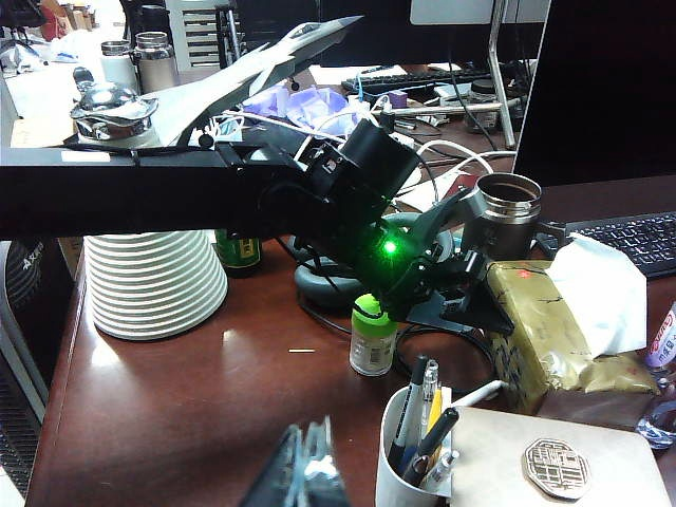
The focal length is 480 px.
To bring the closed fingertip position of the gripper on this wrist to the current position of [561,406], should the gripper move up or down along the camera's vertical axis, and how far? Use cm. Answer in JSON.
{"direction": "down", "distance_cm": 9.9}

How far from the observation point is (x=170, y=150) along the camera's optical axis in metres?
0.342

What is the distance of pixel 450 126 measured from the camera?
1137 mm

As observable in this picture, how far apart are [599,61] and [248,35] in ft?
7.466

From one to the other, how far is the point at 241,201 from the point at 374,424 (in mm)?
273

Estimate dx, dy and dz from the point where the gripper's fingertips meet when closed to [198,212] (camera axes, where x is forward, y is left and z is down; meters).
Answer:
(0.237, 0.092, -0.064)

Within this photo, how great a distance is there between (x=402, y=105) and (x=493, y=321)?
84.1cm

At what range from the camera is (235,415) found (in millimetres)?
489

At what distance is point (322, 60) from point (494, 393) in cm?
80.8

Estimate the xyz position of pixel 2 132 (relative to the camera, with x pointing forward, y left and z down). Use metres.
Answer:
(2.339, 1.661, -0.581)

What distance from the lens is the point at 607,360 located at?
0.436 metres

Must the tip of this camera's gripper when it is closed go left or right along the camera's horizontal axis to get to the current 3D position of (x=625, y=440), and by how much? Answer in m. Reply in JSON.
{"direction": "right", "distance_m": 0.225}

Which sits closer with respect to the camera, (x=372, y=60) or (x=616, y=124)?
(x=616, y=124)

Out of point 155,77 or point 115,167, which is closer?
point 115,167

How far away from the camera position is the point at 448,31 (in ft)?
3.387

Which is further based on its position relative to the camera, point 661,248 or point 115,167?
point 661,248

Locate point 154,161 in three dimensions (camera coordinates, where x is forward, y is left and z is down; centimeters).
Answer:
(31.5, 12.4, -5.9)

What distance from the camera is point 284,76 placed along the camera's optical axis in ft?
2.227

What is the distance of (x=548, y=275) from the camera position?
0.535 m

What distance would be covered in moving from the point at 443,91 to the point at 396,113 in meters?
0.192

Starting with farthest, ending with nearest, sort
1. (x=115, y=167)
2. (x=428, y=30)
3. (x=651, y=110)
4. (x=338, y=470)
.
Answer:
(x=428, y=30) > (x=651, y=110) > (x=338, y=470) > (x=115, y=167)

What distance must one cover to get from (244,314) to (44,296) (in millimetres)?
242

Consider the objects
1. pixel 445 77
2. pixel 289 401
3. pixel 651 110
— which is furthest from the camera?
pixel 445 77

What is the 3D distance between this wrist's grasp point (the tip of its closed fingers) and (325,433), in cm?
40.4

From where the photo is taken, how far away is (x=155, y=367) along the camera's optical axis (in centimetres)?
53.8

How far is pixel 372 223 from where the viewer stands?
40.7 cm

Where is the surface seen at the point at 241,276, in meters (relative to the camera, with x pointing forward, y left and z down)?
(0.665, 0.142, 0.034)
